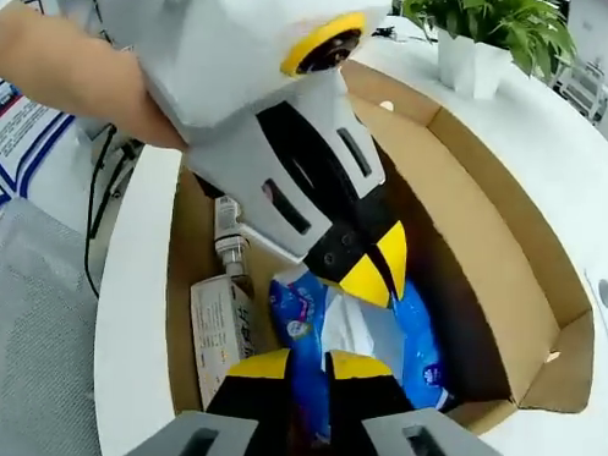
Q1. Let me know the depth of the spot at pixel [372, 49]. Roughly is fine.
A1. 0.59 m.

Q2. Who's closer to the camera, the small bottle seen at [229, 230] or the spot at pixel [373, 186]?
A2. The spot at pixel [373, 186].

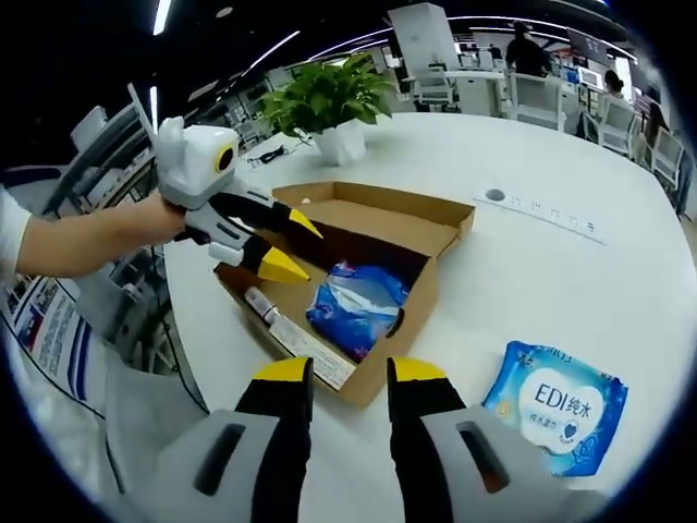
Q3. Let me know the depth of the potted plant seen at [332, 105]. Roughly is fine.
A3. 0.50 m.

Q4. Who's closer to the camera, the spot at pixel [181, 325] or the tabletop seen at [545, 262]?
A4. The tabletop seen at [545, 262].

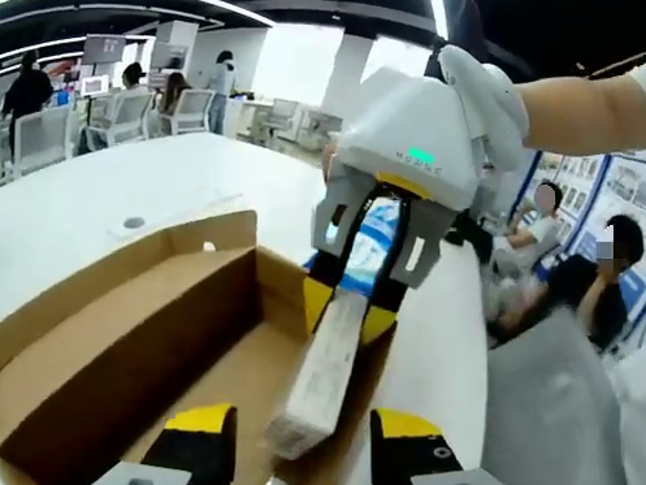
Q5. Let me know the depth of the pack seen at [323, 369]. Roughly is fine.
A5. 0.15 m.

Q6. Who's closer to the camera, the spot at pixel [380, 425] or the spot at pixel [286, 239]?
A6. The spot at pixel [380, 425].

